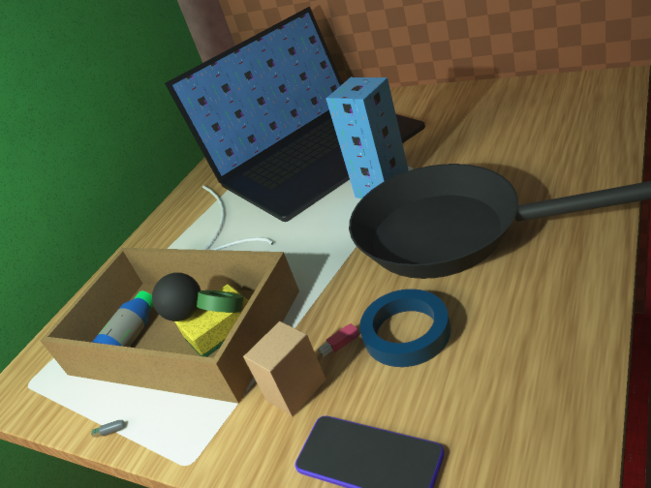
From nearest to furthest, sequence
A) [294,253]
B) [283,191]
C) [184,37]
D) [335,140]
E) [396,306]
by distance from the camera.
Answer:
[396,306] → [294,253] → [283,191] → [335,140] → [184,37]

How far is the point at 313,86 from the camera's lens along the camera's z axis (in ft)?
4.137

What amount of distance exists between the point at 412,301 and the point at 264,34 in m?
0.681

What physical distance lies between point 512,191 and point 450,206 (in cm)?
10.7

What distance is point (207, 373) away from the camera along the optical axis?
0.719 meters

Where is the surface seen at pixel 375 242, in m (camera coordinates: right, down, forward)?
(0.075, -0.002, 0.913)

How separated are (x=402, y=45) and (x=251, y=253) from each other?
65.0cm

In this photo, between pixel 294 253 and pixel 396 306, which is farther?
pixel 294 253

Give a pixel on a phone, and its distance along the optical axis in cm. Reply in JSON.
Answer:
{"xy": [368, 456], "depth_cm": 62.7}

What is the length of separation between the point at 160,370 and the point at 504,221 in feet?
1.663

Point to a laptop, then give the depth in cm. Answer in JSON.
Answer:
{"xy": [270, 117], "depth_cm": 122.1}

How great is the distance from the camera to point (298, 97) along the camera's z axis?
4.092 ft

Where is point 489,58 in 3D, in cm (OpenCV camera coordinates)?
(32.7, -36.9, 121.3)

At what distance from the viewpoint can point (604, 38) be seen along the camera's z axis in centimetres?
110.7

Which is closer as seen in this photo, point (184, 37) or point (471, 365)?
point (471, 365)

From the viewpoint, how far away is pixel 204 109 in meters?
1.149

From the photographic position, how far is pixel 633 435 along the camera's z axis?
4.104ft

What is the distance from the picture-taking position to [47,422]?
80.6 cm

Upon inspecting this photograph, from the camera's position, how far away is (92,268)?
124.4cm
